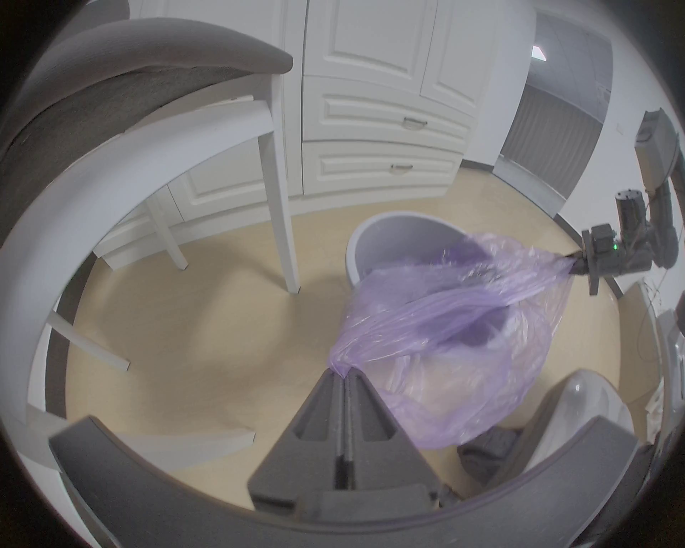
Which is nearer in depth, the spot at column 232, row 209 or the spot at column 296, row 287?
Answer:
The spot at column 296, row 287
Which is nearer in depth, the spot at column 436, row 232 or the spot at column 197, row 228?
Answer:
The spot at column 436, row 232
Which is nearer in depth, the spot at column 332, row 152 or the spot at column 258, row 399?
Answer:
The spot at column 258, row 399
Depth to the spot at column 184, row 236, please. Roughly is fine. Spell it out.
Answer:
Fifty centimetres
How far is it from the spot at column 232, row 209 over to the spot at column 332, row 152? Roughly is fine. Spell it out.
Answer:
Thirty-seven centimetres
